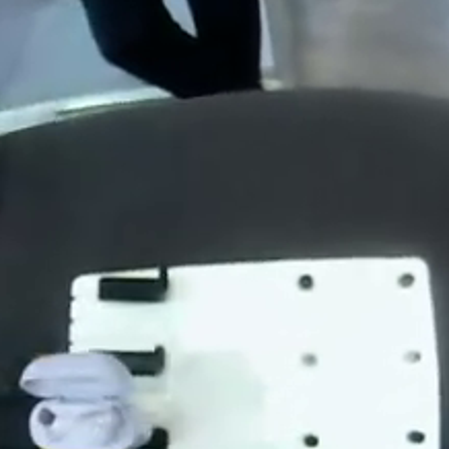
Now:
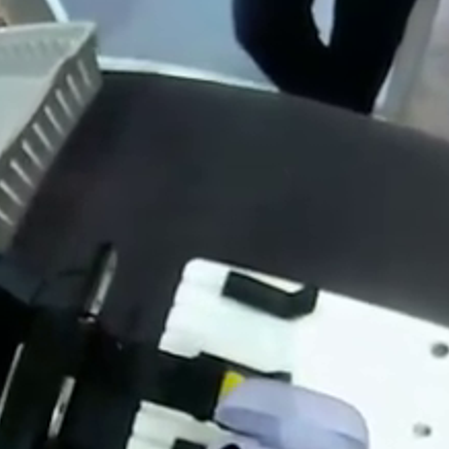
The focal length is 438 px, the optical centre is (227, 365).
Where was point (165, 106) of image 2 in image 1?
[31, 156]
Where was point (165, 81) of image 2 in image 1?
[27, 134]
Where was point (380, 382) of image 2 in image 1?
[255, 327]
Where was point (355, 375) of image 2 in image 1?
[231, 329]
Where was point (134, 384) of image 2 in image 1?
out of view
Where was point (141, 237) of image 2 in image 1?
[35, 274]
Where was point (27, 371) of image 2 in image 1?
out of view
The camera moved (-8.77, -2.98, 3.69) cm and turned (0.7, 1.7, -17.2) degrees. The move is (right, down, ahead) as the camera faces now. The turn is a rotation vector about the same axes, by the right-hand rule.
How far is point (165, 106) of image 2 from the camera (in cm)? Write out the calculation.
Same point in image 1: (31, 156)
Lens distortion: too large to triangulate
Depth ≈ 35.1 cm
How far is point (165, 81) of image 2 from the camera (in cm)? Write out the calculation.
Same point in image 1: (27, 134)
Lens distortion: too large to triangulate
Depth ≈ 35.7 cm
